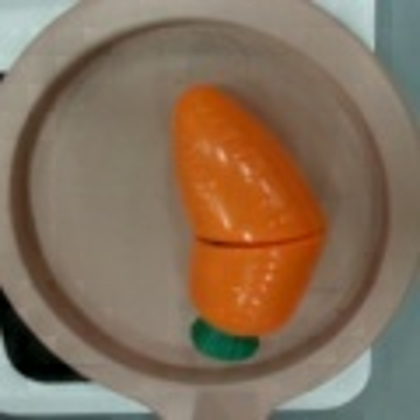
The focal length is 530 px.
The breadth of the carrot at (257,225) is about 3.3 cm.
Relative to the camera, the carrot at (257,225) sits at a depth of 13.1 cm.
